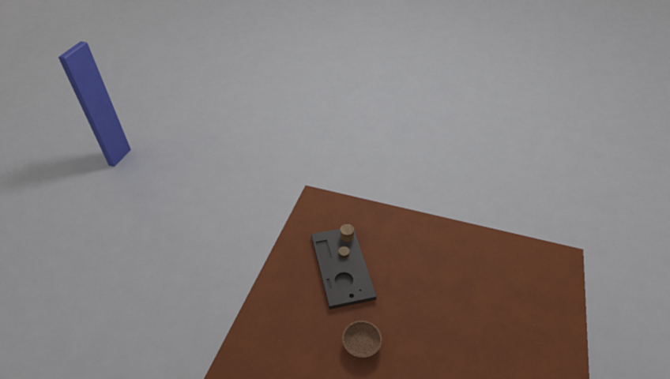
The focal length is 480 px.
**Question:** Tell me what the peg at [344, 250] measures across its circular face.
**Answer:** approximately 2.6 centimetres

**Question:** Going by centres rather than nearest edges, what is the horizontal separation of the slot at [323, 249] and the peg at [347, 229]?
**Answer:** approximately 6.9 centimetres

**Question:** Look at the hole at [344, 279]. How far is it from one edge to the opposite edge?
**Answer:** approximately 4.2 centimetres

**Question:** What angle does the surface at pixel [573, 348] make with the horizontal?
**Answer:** approximately 0°

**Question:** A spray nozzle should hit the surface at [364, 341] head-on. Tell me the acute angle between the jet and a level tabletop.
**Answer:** approximately 90°

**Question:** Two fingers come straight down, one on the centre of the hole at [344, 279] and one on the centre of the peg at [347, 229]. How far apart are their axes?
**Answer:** approximately 12.6 centimetres

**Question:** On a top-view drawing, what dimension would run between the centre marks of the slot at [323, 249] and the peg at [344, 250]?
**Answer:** approximately 5.0 centimetres

